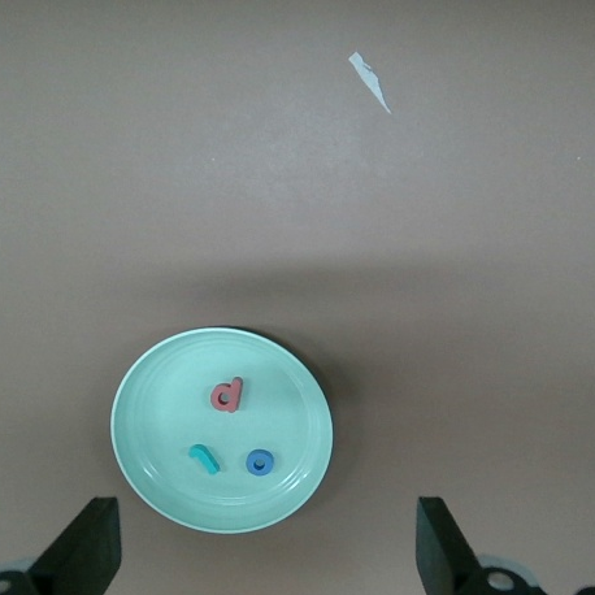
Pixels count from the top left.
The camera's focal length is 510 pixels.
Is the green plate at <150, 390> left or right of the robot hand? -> Left, I think.
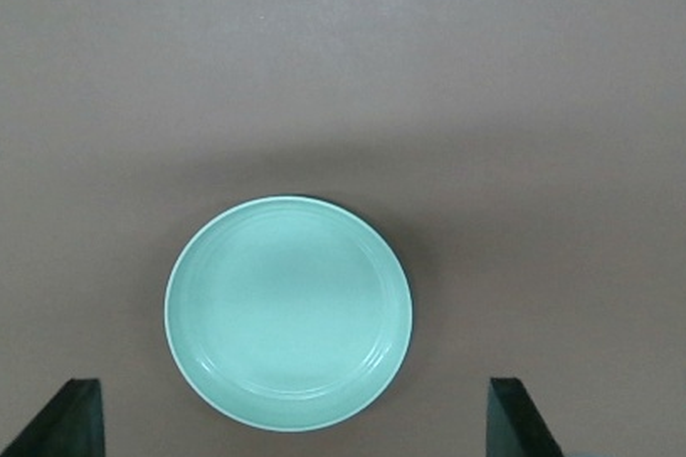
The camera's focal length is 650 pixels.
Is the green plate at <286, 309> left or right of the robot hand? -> Left, I think.
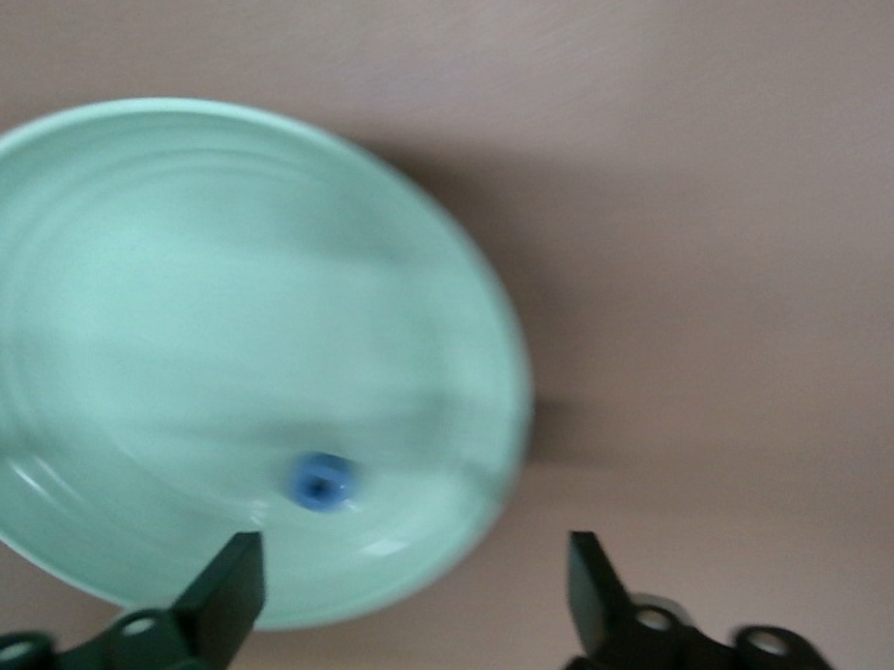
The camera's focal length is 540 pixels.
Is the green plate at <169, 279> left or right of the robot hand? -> Left, I think.
